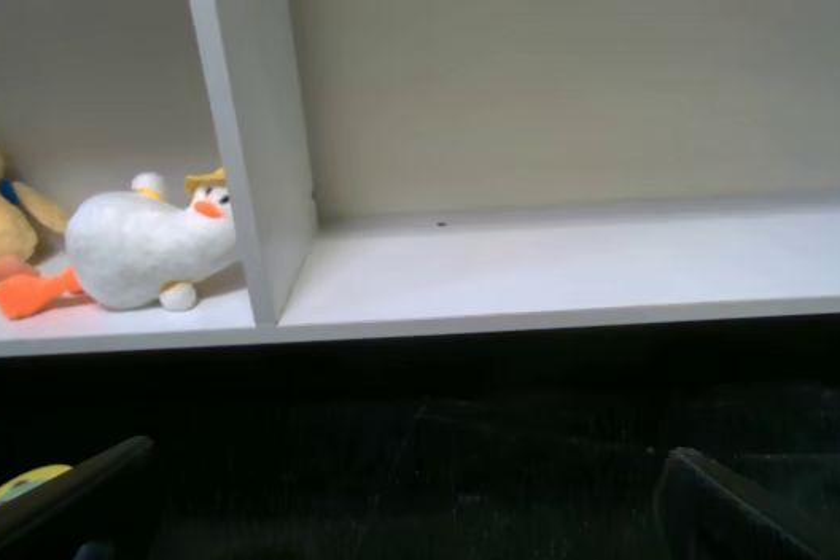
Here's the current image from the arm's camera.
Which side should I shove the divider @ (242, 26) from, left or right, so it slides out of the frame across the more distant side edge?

Left

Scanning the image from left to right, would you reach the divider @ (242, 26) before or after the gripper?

Before

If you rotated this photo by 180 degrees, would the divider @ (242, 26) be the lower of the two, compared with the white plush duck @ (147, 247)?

Yes

